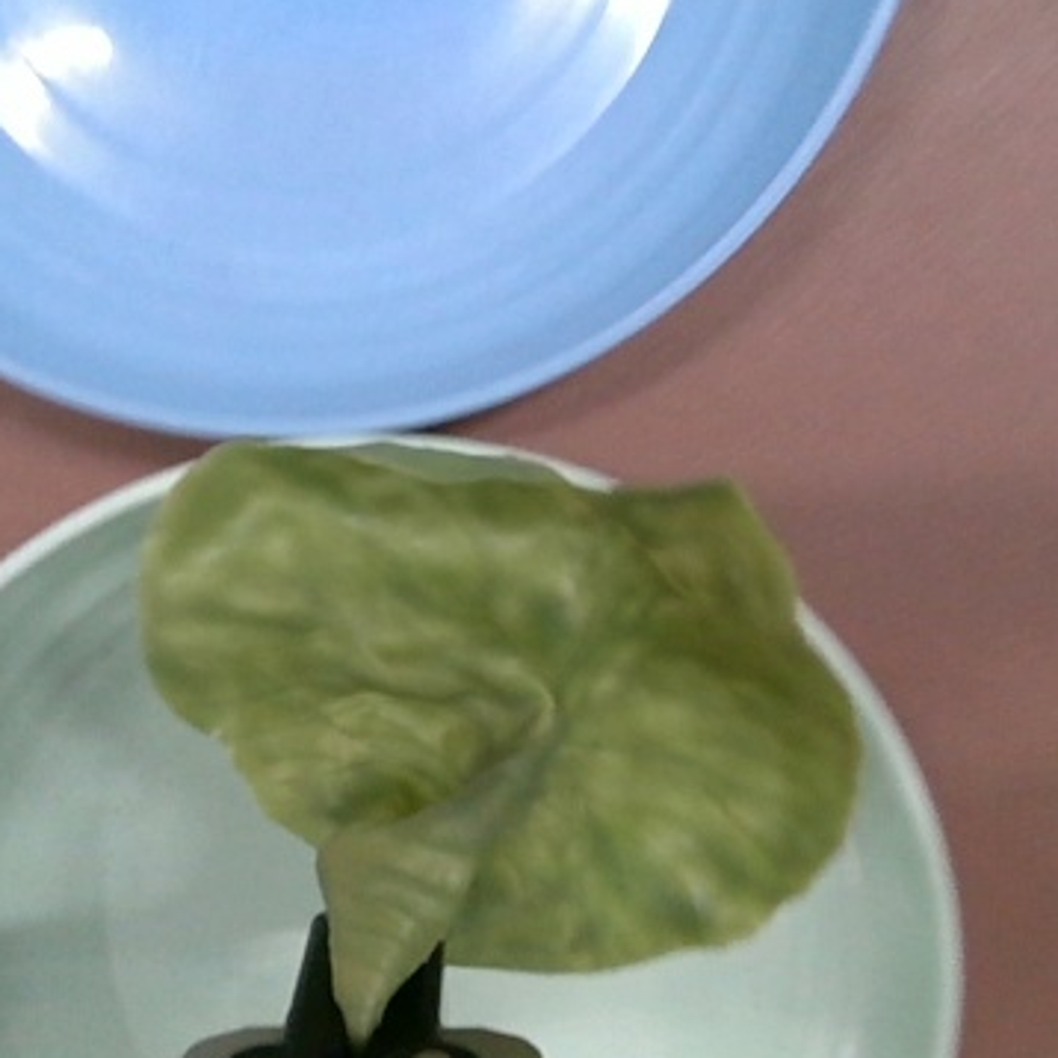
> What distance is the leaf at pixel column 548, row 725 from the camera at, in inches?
6 in
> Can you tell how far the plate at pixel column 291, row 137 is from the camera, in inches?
8 in
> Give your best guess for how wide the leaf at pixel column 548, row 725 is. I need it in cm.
8 cm
